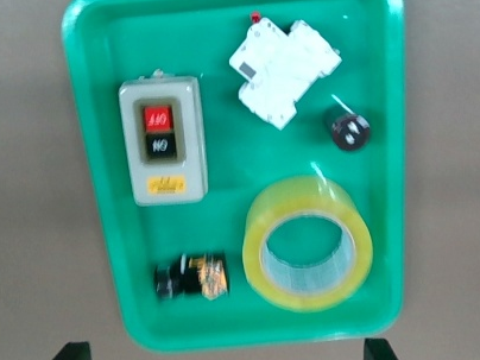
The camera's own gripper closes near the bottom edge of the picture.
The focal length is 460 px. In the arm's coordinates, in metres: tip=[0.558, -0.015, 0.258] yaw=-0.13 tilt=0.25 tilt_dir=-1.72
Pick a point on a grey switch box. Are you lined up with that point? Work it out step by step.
Grey switch box: at (160, 140)
Where the gripper would land: (248, 148)
Gap right in the image ≈ -0.065 m
Gap up in the image ≈ 0.023 m
Image right, in the arm's axes = (cos(yaw), sin(yaw)) = (cos(-0.13), sin(-0.13)) = (0.992, -0.130)
Image up, in the arm's axes = (-sin(yaw), cos(yaw)) = (0.130, 0.992)
Move = gap right * image right + gap up * image up = -0.065 * (0.992, -0.130) + 0.023 * (0.130, 0.992) = (-0.061, 0.031) m
New position = tip + move = (0.558, -0.015) + (-0.061, 0.031) = (0.497, 0.016) m
Distance to move = sqrt((-0.061)^2 + 0.031^2) = 0.068 m
Lined up (within 0.02 m)? 0.068 >= 0.02, so no
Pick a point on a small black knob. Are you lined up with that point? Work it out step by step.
Small black knob: at (349, 130)
Where the gripper would land: (248, 148)
Gap right in the image ≈ 0.081 m
Gap up in the image ≈ 0.027 m
Image right, in the arm's axes = (cos(yaw), sin(yaw)) = (cos(-0.13), sin(-0.13)) = (0.992, -0.130)
Image up, in the arm's axes = (-sin(yaw), cos(yaw)) = (0.130, 0.992)
Move = gap right * image right + gap up * image up = 0.081 * (0.992, -0.130) + 0.027 * (0.130, 0.992) = (0.084, 0.016) m
New position = tip + move = (0.558, -0.015) + (0.084, 0.016) = (0.642, 0.001) m
Distance to move = sqrt(0.084^2 + 0.016^2) = 0.086 m
Lined up (within 0.02 m)? 0.086 >= 0.02, so no
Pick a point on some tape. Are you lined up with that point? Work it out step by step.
Tape: at (305, 245)
Where the gripper would land: (248, 148)
Gap right in the image ≈ 0.053 m
Gap up in the image ≈ -0.099 m
Image right, in the arm's axes = (cos(yaw), sin(yaw)) = (cos(-0.13), sin(-0.13)) = (0.992, -0.130)
Image up, in the arm's axes = (-sin(yaw), cos(yaw)) = (0.130, 0.992)
Move = gap right * image right + gap up * image up = 0.053 * (0.992, -0.130) + (-0.099) * (0.130, 0.992) = (0.040, -0.105) m
New position = tip + move = (0.558, -0.015) + (0.040, -0.105) = (0.598, -0.120) m
Distance to move = sqrt(0.040^2 + (-0.105)^2) = 0.112 m
Lined up (within 0.02 m)? 0.112 >= 0.02, so no
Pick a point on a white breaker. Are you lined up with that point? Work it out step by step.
White breaker: at (283, 71)
Where the gripper would land: (248, 148)
Gap right in the image ≈ 0.030 m
Gap up in the image ≈ 0.070 m
Image right, in the arm's axes = (cos(yaw), sin(yaw)) = (cos(-0.13), sin(-0.13)) = (0.992, -0.130)
Image up, in the arm's axes = (-sin(yaw), cos(yaw)) = (0.130, 0.992)
Move = gap right * image right + gap up * image up = 0.030 * (0.992, -0.130) + 0.070 * (0.130, 0.992) = (0.039, 0.066) m
New position = tip + move = (0.558, -0.015) + (0.039, 0.066) = (0.597, 0.051) m
Distance to move = sqrt(0.039^2 + 0.066^2) = 0.077 m
Lined up (within 0.02 m)? 0.077 >= 0.02, so no
